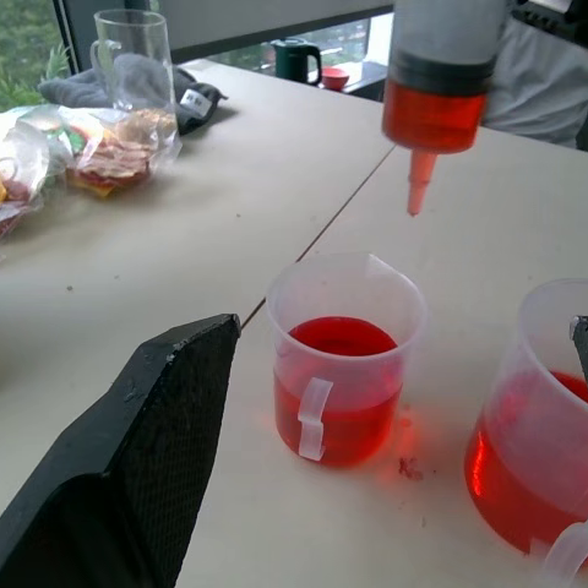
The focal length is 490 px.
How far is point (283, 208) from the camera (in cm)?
44.7
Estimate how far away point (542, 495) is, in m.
0.206
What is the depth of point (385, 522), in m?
0.235
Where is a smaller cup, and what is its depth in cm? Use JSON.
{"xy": [347, 315], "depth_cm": 26.7}
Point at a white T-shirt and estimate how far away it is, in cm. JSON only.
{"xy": [548, 80], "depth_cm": 93.8}
